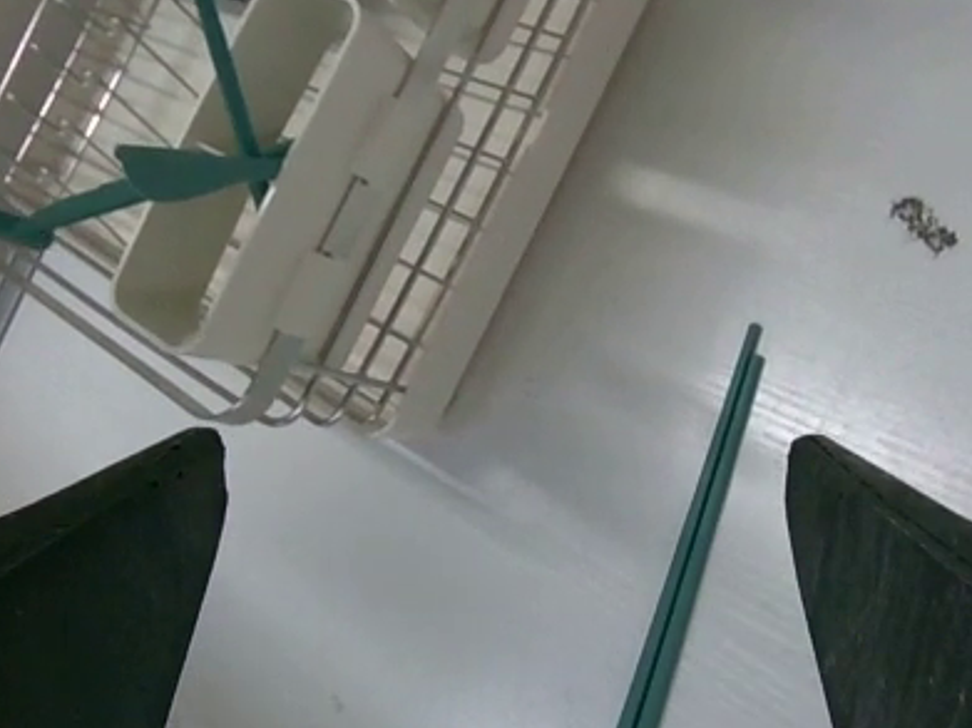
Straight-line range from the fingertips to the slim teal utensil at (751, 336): 27cm.
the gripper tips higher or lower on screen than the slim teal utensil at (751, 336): Lower.
